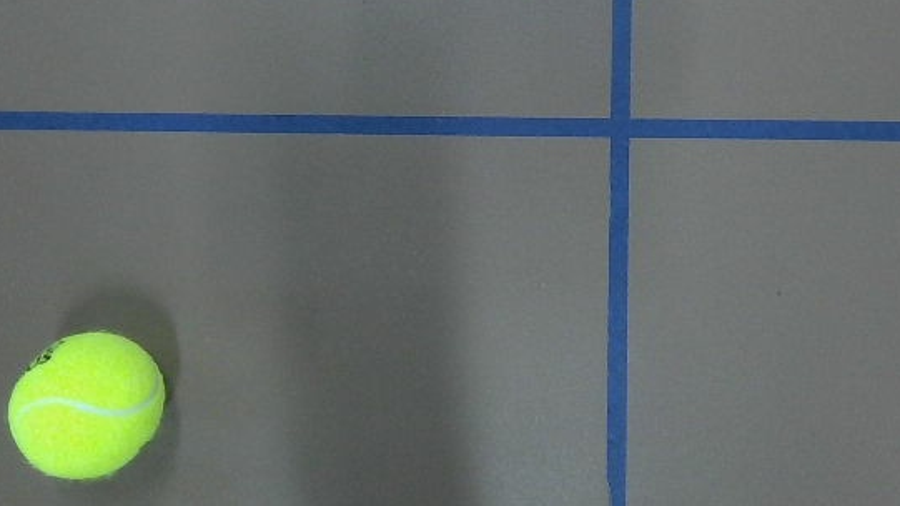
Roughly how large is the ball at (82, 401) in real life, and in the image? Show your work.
Physical span ≈ 6.6 cm
Edges: (37, 357), (136, 455)
Apparent span = √((136 - 37)² + (455 - 357)²) = 139 px
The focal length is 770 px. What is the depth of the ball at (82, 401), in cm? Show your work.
Depth = focal length · physical span / apparent span = 770 · 6.6 / 139 = 36.6 cm
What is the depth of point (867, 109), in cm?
39.8
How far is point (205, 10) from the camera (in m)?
0.421
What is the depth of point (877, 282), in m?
0.394
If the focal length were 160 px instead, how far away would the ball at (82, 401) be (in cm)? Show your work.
Depth = focal length · physical span / apparent span = 160 · 6.6 / 139 = 7.6 cm
